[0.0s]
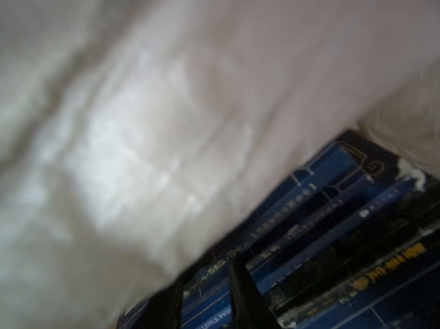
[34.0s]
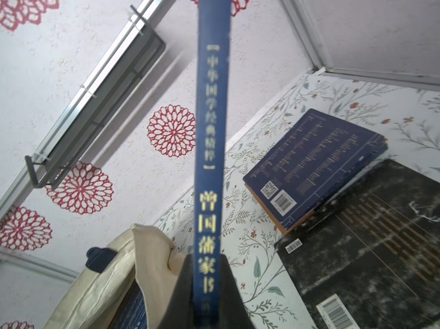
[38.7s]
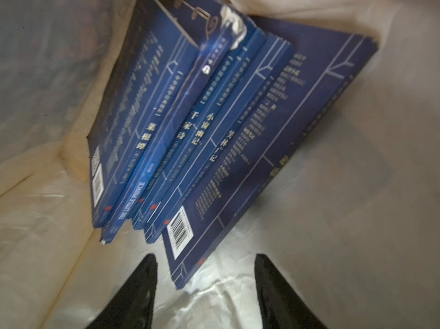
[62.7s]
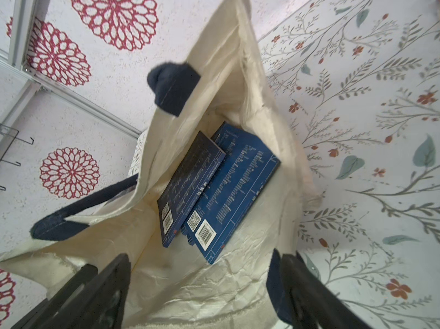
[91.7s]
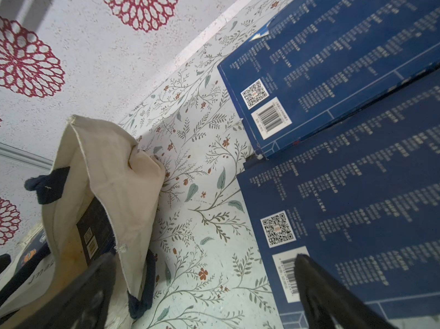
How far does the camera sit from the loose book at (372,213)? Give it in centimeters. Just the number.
14.2

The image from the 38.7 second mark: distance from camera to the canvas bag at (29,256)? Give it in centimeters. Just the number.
14.0

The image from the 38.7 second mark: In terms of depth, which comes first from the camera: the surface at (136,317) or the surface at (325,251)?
surface at (136,317)

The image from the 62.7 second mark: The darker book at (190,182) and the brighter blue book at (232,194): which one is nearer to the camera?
brighter blue book

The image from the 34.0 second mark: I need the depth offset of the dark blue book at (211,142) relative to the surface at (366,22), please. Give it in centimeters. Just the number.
-33.2

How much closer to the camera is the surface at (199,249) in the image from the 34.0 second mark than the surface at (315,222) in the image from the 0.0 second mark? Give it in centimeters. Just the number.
3.2

